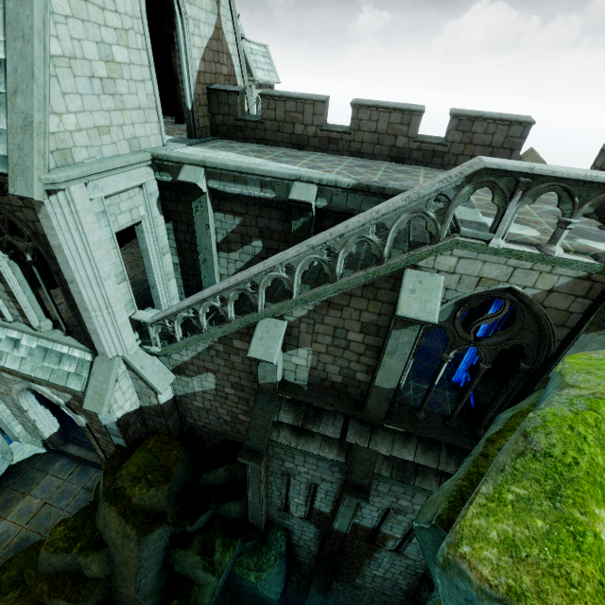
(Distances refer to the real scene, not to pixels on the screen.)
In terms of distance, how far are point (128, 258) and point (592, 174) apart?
18.0 metres

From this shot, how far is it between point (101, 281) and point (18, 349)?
5298 millimetres

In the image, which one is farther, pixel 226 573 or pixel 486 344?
pixel 226 573

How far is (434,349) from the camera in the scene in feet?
40.2

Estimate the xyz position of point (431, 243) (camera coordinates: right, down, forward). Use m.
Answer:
(2.43, -1.11, 5.70)

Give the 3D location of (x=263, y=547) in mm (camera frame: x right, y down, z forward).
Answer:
(-1607, 10048, 12391)

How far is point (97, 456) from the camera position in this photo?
13000 mm

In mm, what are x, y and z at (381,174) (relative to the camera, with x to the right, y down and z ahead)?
(2336, -3791, 8953)

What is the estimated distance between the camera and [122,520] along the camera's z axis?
896cm

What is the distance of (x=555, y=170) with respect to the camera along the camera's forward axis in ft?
14.7

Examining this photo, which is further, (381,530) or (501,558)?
(381,530)

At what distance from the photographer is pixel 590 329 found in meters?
5.46

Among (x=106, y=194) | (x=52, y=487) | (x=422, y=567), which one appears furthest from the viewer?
(x=52, y=487)

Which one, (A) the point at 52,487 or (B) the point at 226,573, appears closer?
(B) the point at 226,573

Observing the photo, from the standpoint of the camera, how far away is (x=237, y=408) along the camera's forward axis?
1074cm

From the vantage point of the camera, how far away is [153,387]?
10016 millimetres

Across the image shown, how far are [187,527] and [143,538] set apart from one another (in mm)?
1592

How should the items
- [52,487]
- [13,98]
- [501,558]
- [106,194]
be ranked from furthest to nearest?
[52,487] > [106,194] > [13,98] > [501,558]

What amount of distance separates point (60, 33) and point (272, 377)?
352 inches

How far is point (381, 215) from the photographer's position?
18.1 feet

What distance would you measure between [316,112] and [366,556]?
16970 mm

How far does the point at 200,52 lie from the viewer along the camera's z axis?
10242 mm

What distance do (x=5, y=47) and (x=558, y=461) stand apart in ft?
34.9
